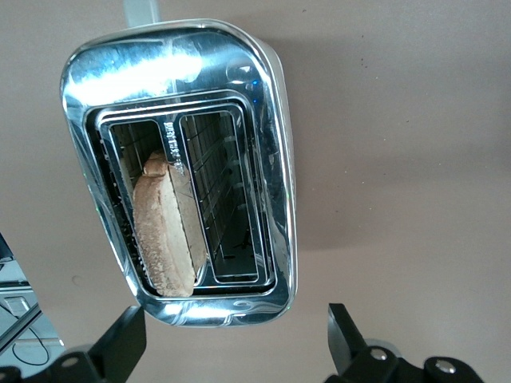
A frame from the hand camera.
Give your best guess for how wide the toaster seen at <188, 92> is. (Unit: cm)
roughly 15.6 centimeters
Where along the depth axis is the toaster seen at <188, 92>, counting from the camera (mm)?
roughly 196 millimeters
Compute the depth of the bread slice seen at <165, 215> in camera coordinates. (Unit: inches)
roughly 8.0 inches
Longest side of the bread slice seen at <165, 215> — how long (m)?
roughly 0.105 meters
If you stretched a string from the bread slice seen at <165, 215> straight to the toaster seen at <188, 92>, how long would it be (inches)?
roughly 3.2 inches
